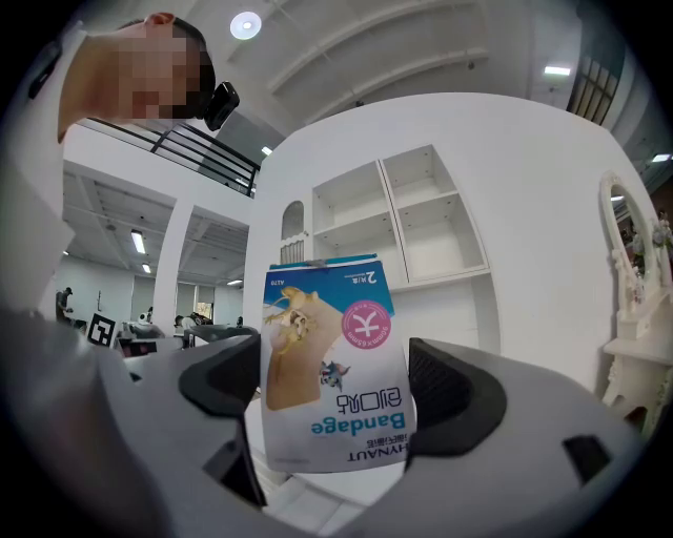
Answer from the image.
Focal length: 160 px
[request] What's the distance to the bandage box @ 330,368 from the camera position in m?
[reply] 0.072 m
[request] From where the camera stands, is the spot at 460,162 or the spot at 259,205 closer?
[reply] the spot at 460,162
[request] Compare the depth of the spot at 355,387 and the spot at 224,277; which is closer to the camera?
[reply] the spot at 355,387
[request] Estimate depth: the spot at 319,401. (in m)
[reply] 0.063 m
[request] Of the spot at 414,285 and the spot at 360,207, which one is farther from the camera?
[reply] the spot at 360,207
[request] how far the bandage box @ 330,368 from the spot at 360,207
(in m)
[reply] 1.008 m
